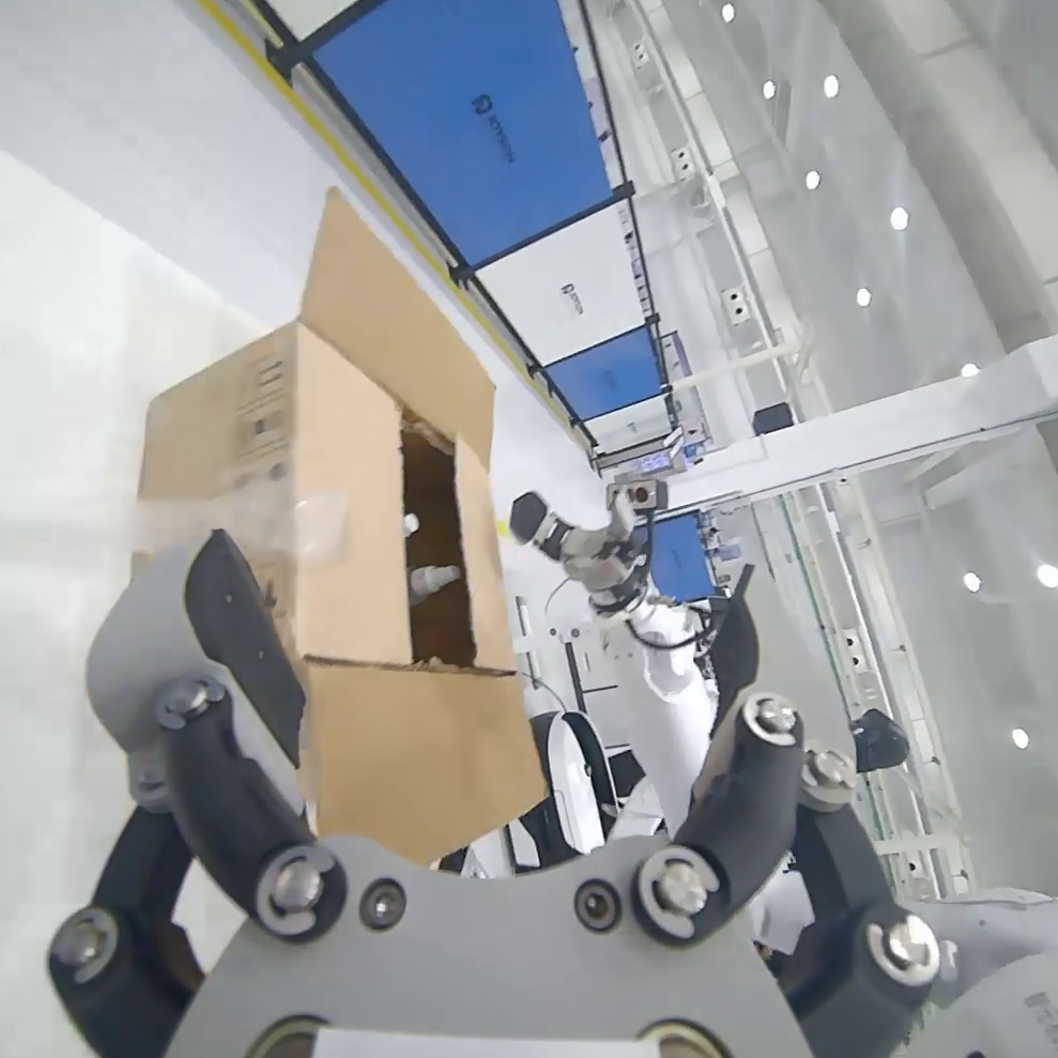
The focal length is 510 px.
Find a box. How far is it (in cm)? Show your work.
Location: (363, 409)
Opposite edges: (262, 339), (516, 815)
Span in the image = √((516 − 262)² + (815 − 339)²) = 540 px
Actual span ≈ 41.9 cm
Depth = focal length × actual span / span in the image = 510 × 41.9 / 540 = 39.6 cm
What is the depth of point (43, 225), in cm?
35.2
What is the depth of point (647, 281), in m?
3.574
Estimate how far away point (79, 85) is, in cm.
104.6
